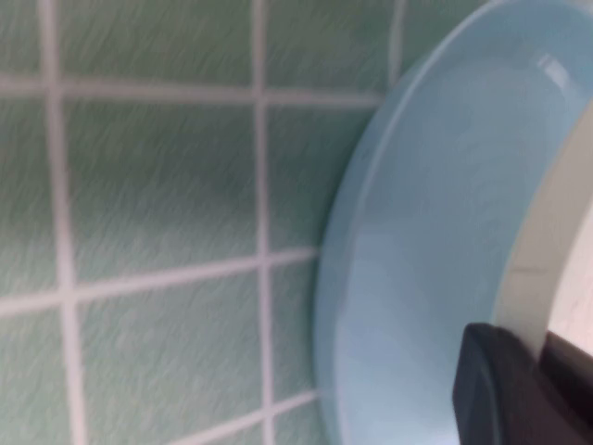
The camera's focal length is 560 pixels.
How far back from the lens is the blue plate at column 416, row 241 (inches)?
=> 7.4 inches
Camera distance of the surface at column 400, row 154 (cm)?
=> 18.2 centimeters
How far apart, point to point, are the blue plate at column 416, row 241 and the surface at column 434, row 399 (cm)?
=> 5.7 centimeters
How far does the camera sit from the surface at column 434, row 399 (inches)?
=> 7.8 inches
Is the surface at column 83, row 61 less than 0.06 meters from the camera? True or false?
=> false
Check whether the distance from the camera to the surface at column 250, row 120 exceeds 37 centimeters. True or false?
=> false
